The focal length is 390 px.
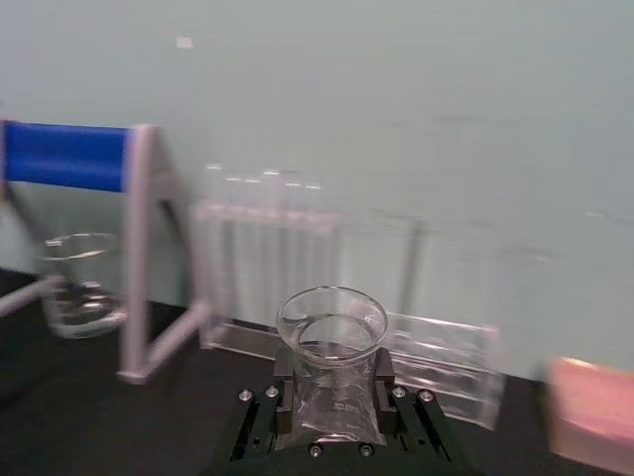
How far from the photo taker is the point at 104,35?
46.8cm

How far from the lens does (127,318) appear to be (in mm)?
416

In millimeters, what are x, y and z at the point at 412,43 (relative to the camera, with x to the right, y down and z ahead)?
(93, -186, 369)

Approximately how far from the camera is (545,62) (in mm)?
342

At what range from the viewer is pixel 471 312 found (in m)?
0.442

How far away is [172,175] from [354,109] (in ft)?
0.694

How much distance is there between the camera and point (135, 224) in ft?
1.313

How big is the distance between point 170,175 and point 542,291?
0.420 meters

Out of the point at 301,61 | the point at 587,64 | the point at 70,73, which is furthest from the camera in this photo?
the point at 70,73

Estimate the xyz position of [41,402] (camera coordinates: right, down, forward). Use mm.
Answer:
(-278, 167, 393)

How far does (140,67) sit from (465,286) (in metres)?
0.461

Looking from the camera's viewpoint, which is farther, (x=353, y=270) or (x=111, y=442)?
(x=353, y=270)

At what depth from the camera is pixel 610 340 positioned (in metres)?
0.404

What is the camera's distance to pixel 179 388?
419 mm

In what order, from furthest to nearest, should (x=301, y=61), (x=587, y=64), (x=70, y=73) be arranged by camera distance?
1. (x=70, y=73)
2. (x=301, y=61)
3. (x=587, y=64)

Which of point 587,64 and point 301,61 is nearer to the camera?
point 587,64

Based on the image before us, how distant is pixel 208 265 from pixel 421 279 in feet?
0.817

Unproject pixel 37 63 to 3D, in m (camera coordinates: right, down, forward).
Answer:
(-0.367, -0.231, 0.511)

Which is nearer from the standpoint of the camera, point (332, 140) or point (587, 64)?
point (587, 64)

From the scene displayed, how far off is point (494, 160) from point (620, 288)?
180mm

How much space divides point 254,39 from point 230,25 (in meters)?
0.031

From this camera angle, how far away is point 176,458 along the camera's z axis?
1.113 feet

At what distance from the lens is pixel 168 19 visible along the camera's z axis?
43.7 cm
